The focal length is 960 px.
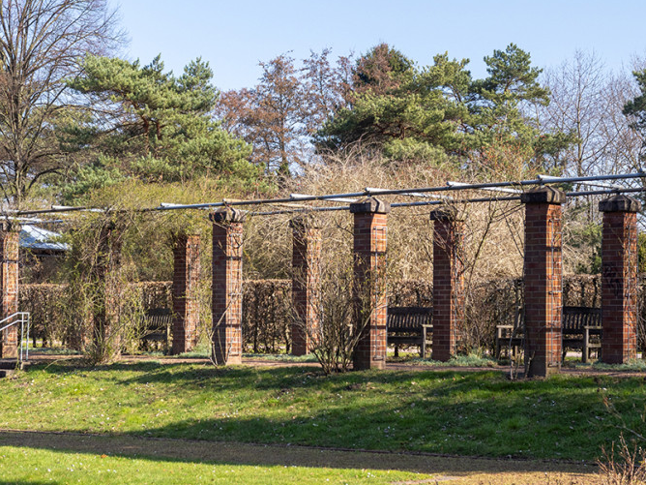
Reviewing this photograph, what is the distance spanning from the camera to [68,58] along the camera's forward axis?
113 feet

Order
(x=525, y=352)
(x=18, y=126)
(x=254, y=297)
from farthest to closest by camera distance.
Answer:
(x=18, y=126)
(x=254, y=297)
(x=525, y=352)

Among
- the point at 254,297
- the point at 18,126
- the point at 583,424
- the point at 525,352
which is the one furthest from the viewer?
the point at 18,126

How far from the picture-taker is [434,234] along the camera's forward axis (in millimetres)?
16799

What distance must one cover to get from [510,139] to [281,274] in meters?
8.98

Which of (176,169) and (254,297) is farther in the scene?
(176,169)

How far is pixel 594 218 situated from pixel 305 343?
1884 cm

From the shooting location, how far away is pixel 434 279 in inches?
656

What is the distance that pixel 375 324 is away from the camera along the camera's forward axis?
51.3ft

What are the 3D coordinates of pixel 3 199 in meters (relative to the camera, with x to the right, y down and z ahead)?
(-12.20, -1.62, 36.09)

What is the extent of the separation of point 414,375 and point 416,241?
35.6ft

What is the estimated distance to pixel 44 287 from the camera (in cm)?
2523

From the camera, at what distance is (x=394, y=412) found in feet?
43.7

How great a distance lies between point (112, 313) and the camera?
19.1m

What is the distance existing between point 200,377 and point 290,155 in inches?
917

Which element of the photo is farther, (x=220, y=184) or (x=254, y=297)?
(x=220, y=184)

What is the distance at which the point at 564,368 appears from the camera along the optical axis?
14.9 metres

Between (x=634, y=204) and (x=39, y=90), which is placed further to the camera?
(x=39, y=90)

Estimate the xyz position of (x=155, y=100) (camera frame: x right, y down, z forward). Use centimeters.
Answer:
(-549, -465, 3106)

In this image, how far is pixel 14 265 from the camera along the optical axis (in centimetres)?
2094

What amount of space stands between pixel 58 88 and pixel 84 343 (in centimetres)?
1811

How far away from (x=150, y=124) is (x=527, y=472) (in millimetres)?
24415

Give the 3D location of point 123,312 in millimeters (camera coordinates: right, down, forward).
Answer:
(-4022, 1403, 19176)
